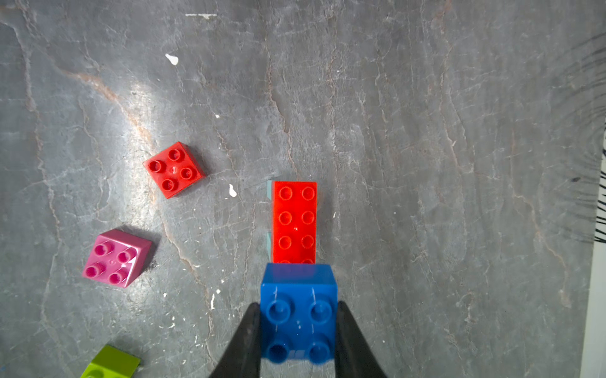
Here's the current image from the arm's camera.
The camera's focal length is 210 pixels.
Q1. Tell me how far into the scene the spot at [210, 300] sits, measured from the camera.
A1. 198 mm

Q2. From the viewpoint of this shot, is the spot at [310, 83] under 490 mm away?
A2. yes

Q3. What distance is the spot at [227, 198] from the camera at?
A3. 197 mm

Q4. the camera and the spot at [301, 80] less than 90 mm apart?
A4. no

